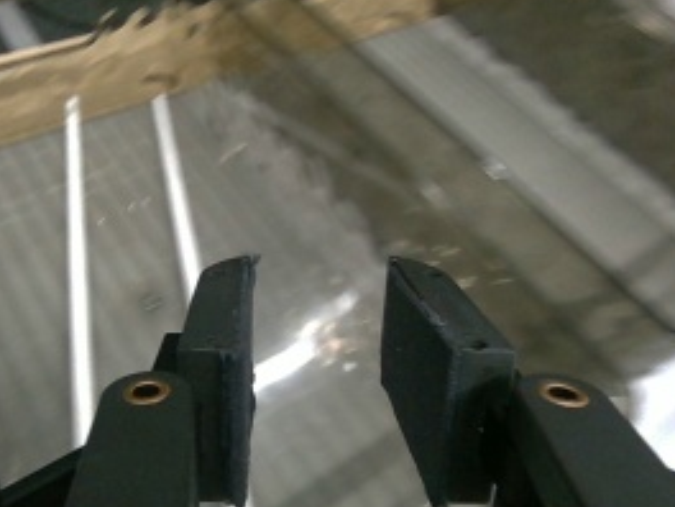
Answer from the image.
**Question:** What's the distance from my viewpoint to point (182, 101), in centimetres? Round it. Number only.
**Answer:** 29

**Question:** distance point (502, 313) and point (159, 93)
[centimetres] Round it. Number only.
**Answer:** 21

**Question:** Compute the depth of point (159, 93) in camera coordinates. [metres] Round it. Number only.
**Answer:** 0.29

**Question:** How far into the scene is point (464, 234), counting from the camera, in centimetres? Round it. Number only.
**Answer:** 18

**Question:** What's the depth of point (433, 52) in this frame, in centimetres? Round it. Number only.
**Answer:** 37

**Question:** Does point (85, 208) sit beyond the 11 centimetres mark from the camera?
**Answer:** Yes

